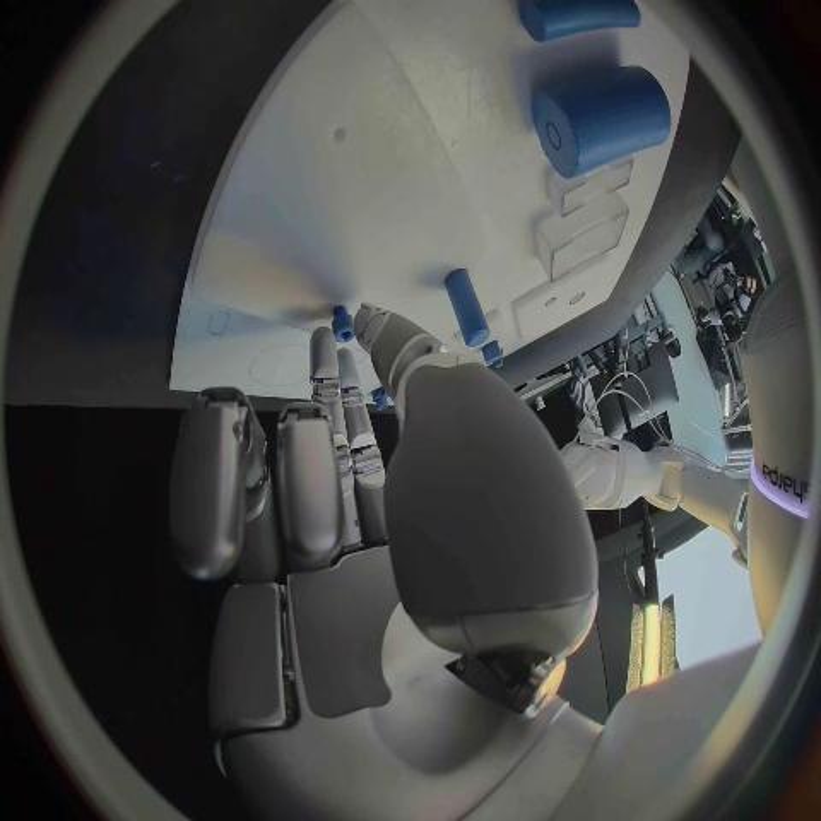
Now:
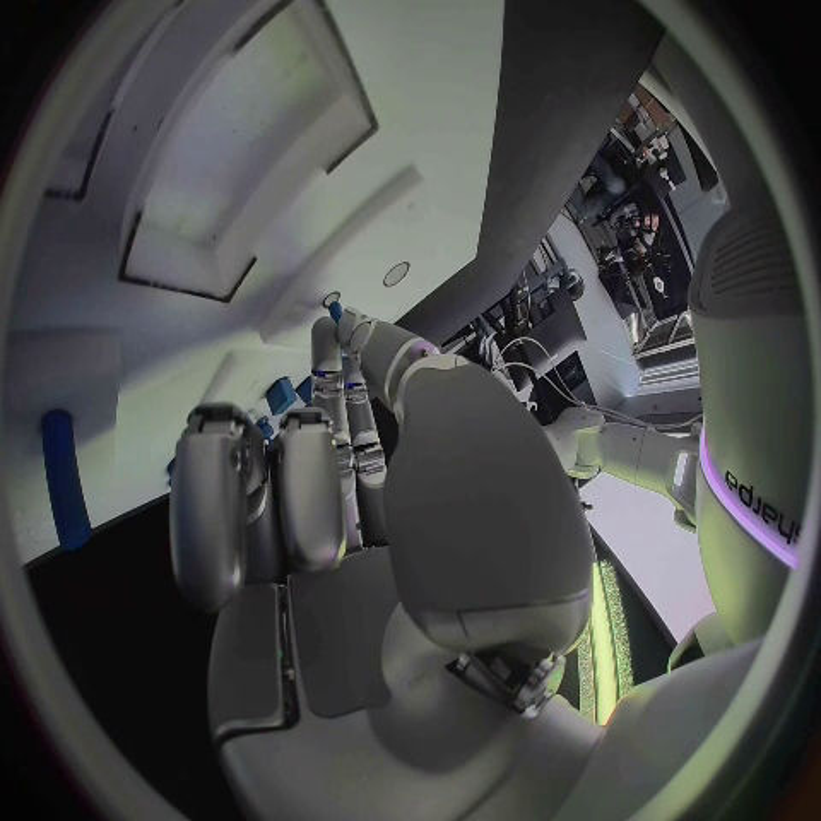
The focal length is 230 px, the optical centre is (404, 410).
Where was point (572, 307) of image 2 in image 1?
[668, 363]
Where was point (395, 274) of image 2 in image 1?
[575, 298]
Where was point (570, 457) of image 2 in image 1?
[655, 486]
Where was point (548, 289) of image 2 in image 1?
[646, 342]
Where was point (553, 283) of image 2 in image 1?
[651, 336]
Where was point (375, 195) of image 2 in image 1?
[590, 257]
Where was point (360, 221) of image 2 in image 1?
[582, 267]
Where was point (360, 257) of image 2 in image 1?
[573, 284]
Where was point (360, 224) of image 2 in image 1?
[581, 269]
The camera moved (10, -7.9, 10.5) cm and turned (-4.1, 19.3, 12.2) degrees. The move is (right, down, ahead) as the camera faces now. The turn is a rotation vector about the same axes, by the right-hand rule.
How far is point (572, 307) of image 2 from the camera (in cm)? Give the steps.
Same point in image 1: (668, 363)
Lens distortion: too large to triangulate
Estimated depth: about 121.8 cm
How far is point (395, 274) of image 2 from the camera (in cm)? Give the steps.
Same point in image 1: (575, 298)
Lens distortion: too large to triangulate
Estimated depth: about 15.3 cm
